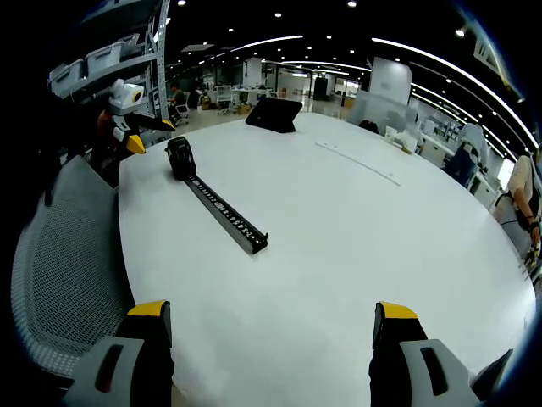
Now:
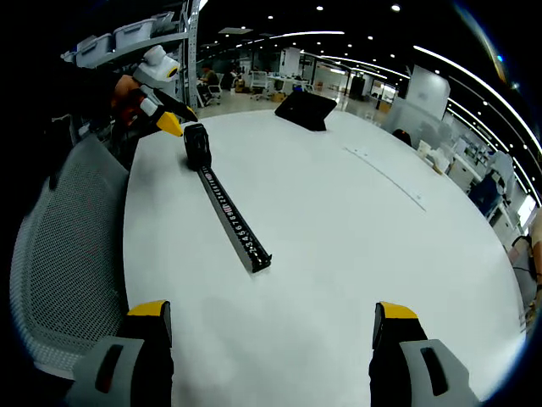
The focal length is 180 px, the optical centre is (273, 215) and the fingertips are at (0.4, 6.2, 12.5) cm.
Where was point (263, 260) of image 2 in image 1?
[260, 240]
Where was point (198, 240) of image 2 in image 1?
[196, 236]
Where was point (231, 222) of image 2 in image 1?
[225, 215]
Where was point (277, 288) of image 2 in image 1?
[276, 272]
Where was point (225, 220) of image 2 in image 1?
[219, 215]
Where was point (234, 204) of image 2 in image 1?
[224, 201]
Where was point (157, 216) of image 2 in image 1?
[151, 223]
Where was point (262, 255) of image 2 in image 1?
[259, 236]
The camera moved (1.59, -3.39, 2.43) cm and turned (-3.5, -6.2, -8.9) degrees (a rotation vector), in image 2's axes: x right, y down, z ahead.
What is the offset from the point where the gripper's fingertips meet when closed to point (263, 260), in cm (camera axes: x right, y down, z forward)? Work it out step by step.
Match in image 1: (260, 240)
Lens distortion: small
Corrected for the turn = (260, 240) rotated by (3.5, 6.2, 8.9) degrees = (277, 228)
Disparity in y = 228 - 260 = -32 px
Pixels from centre = 228 - 215 = 13 px
Depth = (focal length * move down - pixels from centre * move ahead) / disparity = (180 * (-3.39) - 13 * 2.43) / (-32) = (-610.2 - 31.59) / (-32) = -641.79 / (-32) = 20.1 cm
Right of the camera = (x - centre x) * depth / focal length = (263 - 273) * 20.1 / 180 = -1.1 cm
Down from the camera = (y - centre y) * depth / focal length = (260 - 215) * 20.1 / 180 = 5.0 cm
From the fingertips = (right, down, depth) - fingertips = (-1.1, 5.0, 20.1) - (0.4, 6.2, 12.5) = (-1.5, -1.2, 7.6) cm
Between the fingers? no
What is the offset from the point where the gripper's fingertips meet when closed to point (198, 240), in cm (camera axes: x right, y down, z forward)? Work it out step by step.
Match in image 1: (196, 236)
Lens distortion: small
Corrected for the turn = (196, 236) rotated by (3.5, 6.2, 8.9) degrees = (217, 214)
Disparity in y = 214 - 240 = -26 px
Pixels from centre = 214 - 215 = -1 px
Depth = (focal length * move down - pixels from centre * move ahead) / disparity = (180 * (-3.39) - (-1) * 2.43) / (-26) = (-610.2 - (-2.43)) / (-26) = -607.77 / (-26) = 23.4 cm
Right of the camera ~ -10.4 cm
Down from the camera ~ 3.4 cm
From the fingertips = (right, down, depth) - fingertips = (-10.4, 3.4, 23.4) - (0.4, 6.2, 12.5) = (-10.8, -2.8, 10.9) cm
Between the fingers? no
